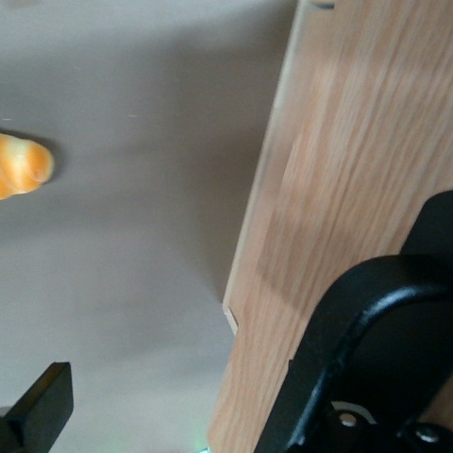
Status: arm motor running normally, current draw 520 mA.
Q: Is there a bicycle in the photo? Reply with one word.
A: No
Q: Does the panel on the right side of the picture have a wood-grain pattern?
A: Yes, it has wood grain.
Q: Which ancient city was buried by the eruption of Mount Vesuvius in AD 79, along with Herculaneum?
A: Pompeii
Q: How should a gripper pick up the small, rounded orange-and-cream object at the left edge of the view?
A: Close the gripper gently around its sides, in case it is soft and squashes easily.
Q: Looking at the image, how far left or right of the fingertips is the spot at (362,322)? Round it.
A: 2 inches to the right
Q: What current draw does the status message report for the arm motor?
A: The arm motor is drawing 520 mA.
